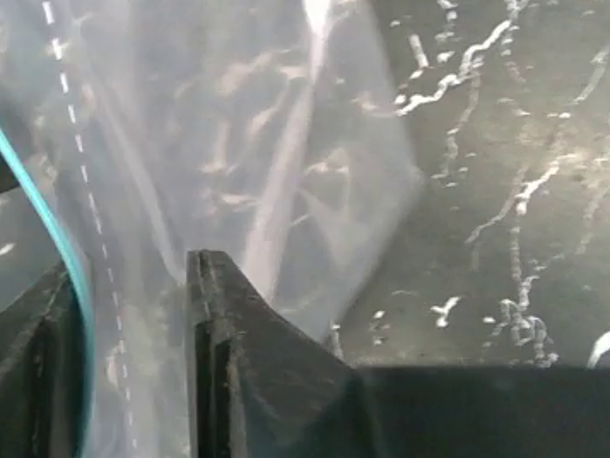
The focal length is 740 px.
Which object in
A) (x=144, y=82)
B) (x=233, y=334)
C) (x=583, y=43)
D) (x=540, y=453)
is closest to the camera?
(x=540, y=453)

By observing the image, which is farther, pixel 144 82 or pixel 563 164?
pixel 144 82

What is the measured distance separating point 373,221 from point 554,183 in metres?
0.084

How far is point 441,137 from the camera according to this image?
0.373 metres

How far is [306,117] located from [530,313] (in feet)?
0.464

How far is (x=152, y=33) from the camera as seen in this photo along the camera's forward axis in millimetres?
406

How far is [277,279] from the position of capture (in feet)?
1.281

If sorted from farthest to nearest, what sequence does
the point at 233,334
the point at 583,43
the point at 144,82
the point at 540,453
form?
the point at 144,82, the point at 583,43, the point at 233,334, the point at 540,453

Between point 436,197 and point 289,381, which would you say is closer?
point 289,381

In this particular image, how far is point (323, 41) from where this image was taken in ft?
1.261

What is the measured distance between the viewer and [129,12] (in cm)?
40.8

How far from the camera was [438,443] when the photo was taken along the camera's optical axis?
0.035 meters

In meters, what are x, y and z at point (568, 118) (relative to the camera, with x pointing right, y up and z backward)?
(0.118, 0.051, -0.362)

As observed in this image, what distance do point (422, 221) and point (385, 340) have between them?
6.1 cm

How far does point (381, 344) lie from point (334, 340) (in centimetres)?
2.3

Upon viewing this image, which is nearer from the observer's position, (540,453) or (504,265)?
(540,453)

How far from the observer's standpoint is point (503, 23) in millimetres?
367

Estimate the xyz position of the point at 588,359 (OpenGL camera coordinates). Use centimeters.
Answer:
(12.4, -5.8, -36.1)

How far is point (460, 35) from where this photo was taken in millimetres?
370

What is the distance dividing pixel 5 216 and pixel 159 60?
0.435 ft

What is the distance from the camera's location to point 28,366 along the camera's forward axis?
0.280 ft

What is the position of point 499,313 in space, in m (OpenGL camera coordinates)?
(0.088, -0.039, -0.369)
